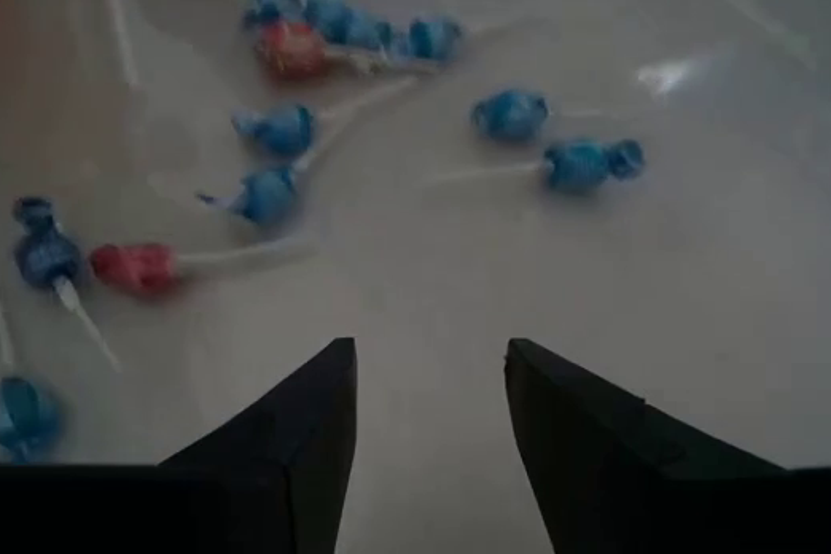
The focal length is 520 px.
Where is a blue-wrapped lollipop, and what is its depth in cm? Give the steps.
Location: (513, 113)
Opposite edges: (472, 115), (548, 115)
Size in the image = 548 - 472 = 76 px
True size: about 3.3 cm
Depth = focal length * true size / size in the image = 520 * 3.3 / 76 = 22.6 cm
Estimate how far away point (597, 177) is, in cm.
20.3
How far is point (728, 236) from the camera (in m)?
0.202
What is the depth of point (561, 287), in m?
0.194
